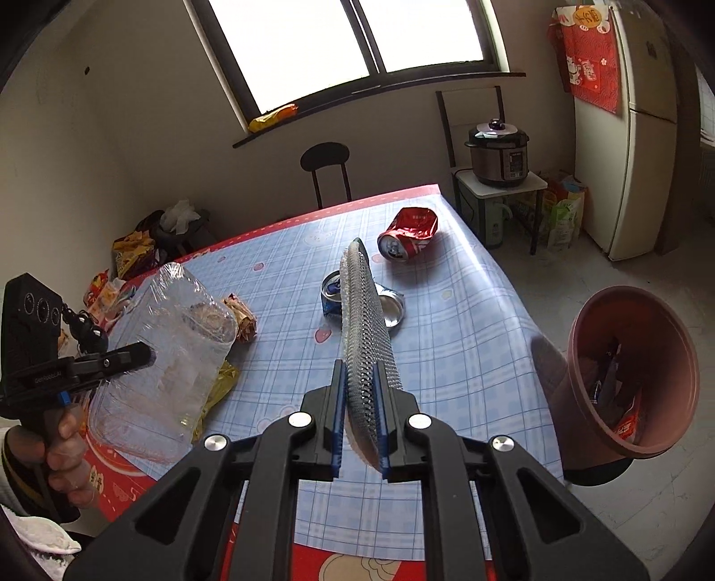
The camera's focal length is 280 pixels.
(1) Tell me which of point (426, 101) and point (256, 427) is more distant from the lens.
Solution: Point (426, 101)
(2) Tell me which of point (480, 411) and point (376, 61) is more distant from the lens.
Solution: Point (376, 61)
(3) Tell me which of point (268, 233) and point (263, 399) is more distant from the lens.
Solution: Point (268, 233)
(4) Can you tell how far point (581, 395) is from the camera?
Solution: 21.6 cm
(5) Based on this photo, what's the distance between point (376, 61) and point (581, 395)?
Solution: 152.7 cm
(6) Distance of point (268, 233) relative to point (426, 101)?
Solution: 105.9 cm
